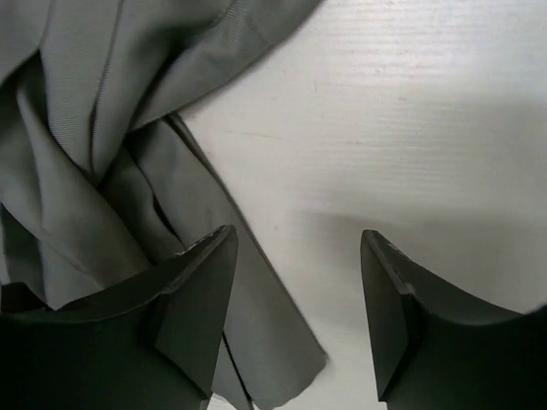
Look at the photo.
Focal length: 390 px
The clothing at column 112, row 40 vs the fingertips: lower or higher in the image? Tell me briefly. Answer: In the image, the clothing at column 112, row 40 appears higher than the fingertips.
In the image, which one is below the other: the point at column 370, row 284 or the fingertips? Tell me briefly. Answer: The point at column 370, row 284 appears below the fingertips in the image.
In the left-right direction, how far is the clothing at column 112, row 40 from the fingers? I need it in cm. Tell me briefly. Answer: Something like 9.2 centimeters left.
